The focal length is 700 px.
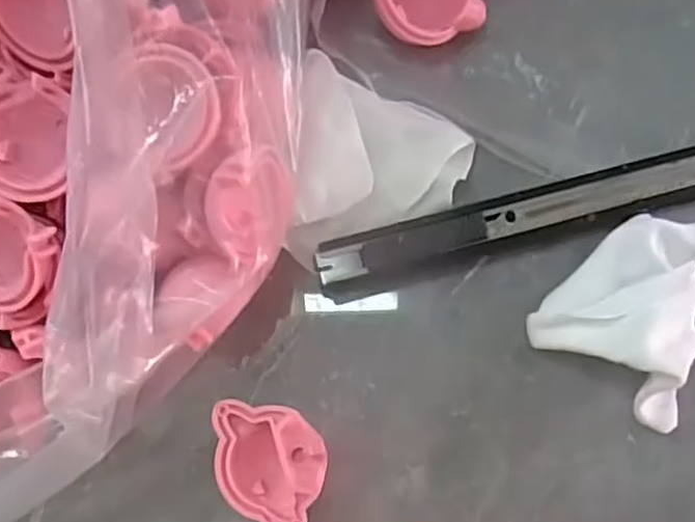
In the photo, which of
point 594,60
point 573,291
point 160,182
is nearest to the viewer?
point 160,182

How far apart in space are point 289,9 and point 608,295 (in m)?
0.118

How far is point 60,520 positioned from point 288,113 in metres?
0.130

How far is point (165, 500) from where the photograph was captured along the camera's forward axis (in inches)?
7.76

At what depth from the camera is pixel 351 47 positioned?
0.222 metres

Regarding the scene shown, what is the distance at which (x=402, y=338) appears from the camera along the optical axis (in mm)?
204

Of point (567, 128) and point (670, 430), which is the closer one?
point (670, 430)

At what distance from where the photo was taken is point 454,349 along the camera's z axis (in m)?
0.203

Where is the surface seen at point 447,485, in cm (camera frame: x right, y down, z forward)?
(2.8, 6.4, 19.3)

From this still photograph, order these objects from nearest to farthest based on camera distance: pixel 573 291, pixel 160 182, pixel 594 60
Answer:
pixel 160 182, pixel 573 291, pixel 594 60

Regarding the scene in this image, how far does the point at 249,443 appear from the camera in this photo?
7.51 inches

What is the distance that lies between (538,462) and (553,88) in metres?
0.114

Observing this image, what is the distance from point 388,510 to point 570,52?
150 millimetres

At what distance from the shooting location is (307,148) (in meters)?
0.207

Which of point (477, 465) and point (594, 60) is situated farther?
point (594, 60)

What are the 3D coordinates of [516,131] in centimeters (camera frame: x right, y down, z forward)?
(5.2, -3.9, 21.7)

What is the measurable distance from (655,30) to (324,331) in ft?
0.460

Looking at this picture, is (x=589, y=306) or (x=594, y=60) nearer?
(x=589, y=306)

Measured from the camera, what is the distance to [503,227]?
0.665 feet

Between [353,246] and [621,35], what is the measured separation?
110 mm

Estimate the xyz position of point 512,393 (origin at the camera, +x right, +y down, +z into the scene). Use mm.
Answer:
(48, 39, 198)

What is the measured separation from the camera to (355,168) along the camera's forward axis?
0.687 ft

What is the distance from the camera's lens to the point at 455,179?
0.206 m
